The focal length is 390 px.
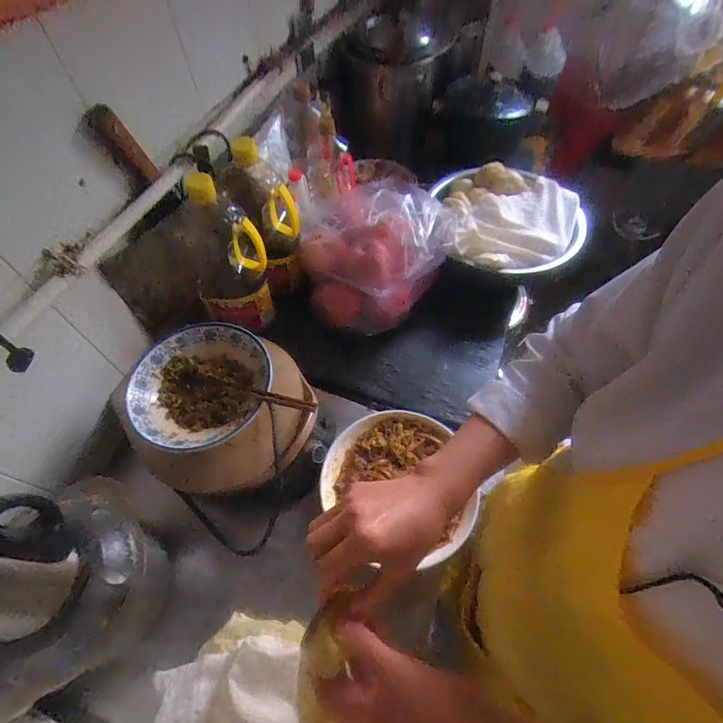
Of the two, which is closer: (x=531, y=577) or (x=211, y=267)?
(x=531, y=577)

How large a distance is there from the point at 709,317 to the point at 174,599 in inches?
26.72

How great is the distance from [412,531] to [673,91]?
1903 mm

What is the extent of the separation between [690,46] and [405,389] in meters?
1.36

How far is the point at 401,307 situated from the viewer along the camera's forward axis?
0.75 meters

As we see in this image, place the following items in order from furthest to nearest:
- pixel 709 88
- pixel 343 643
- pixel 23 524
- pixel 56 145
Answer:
pixel 709 88 > pixel 56 145 > pixel 23 524 > pixel 343 643

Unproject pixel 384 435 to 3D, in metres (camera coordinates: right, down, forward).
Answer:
(0.040, 0.130, 0.685)

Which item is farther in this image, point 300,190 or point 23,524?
point 300,190

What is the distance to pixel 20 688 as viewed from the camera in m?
0.42

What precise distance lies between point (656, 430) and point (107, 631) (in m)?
0.59

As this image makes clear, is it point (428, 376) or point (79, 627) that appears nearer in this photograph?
point (79, 627)

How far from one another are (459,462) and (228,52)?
2.492 ft

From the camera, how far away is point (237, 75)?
691 millimetres

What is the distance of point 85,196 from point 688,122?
1765mm

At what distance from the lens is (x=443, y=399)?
749 mm

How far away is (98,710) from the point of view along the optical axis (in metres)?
0.54

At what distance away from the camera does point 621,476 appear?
291mm

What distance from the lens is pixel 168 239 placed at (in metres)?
0.63

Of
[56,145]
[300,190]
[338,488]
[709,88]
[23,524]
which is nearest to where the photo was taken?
[23,524]

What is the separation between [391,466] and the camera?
0.66 metres

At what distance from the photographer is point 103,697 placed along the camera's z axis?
55.0cm

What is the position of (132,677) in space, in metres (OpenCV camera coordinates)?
(-0.339, 0.469, 0.578)

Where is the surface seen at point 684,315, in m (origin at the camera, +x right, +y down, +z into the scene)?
(0.212, -0.030, 0.256)
